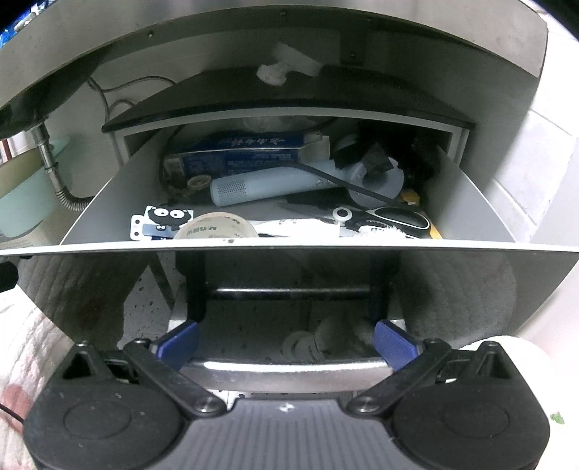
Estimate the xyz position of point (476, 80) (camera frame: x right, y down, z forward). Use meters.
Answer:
(0.238, -0.225, 0.221)

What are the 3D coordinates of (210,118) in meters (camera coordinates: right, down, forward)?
(-0.084, -0.150, 0.253)

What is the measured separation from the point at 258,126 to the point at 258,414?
1.168 ft

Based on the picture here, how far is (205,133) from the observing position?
35.5 cm

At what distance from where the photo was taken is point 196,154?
1.129 ft

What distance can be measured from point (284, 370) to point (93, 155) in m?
0.813

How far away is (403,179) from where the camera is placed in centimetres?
31.5

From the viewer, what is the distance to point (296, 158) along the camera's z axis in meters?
0.343

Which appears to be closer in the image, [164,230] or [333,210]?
[164,230]

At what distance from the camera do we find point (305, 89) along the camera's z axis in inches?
10.88

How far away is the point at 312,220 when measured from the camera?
1.018 ft

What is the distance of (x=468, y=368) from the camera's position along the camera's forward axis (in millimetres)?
66

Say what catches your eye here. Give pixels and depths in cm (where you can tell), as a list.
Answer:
- card (163,220): 25.9 cm
- drawer (282,249)
- blue box (238,154): 34.3 cm
- chrome handle (285,366)
- pale blue tube (267,186): 33.0 cm

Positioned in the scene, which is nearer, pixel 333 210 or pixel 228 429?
pixel 228 429

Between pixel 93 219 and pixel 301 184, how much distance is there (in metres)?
0.246

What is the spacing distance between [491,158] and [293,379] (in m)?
0.318

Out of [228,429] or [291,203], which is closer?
[228,429]

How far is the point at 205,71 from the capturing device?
19.03 inches
